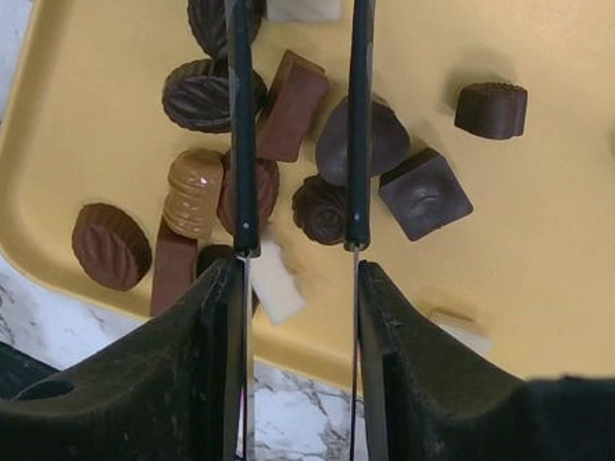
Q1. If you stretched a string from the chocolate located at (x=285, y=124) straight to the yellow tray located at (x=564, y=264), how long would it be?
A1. 13.7 cm.

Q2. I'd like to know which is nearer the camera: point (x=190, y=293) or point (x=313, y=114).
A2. Point (x=190, y=293).

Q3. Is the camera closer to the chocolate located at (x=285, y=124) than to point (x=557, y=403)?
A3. No.

